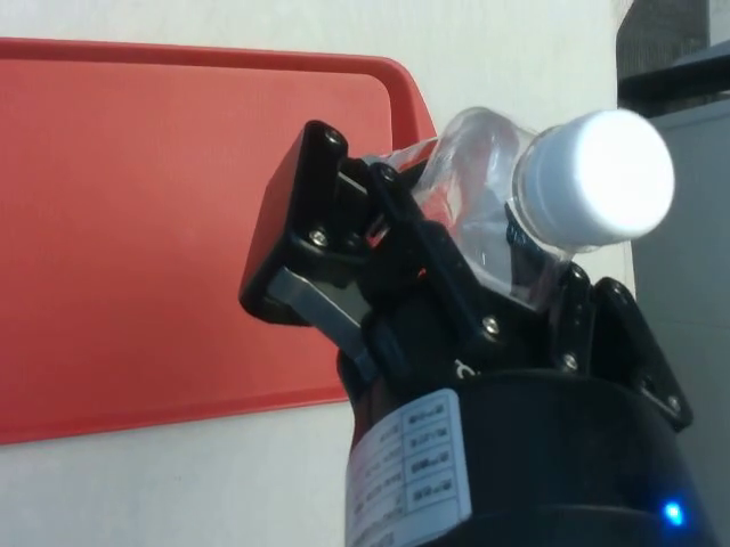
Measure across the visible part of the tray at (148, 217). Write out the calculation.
Physical span ≈ 26.2 cm
Edge pixels: (217, 49), (217, 416)
Span in pixels = 416 − 49 = 367 px
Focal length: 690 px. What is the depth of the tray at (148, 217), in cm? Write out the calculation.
Distance from the camera = focal length × physical span / span in pixels = 690 × 26.2 / 367 = 49.3 cm
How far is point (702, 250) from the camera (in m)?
1.196
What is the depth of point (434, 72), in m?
0.556
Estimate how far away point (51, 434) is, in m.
0.470
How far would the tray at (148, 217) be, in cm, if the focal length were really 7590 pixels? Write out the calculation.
Distance from the camera = focal length × physical span / span in pixels = 7590 × 26.2 / 367 = 541.8 cm
